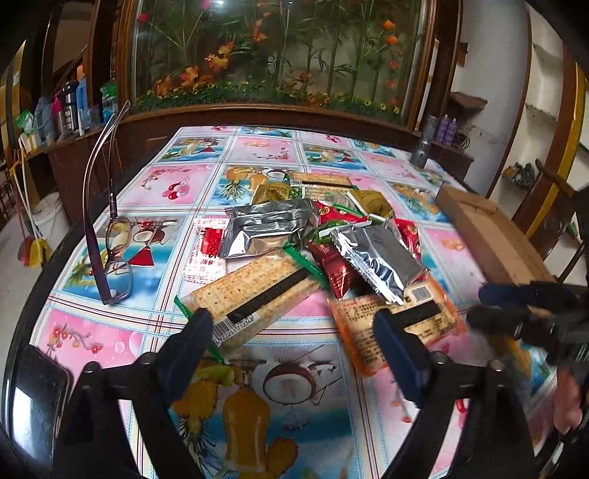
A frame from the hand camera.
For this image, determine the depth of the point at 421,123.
133.3 cm.
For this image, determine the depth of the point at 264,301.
15.4 cm.
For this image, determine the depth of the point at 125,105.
13.9 cm.
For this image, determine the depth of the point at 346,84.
109.5 cm.
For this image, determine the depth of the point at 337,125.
118.5 cm.
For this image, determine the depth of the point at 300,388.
12.8 cm.
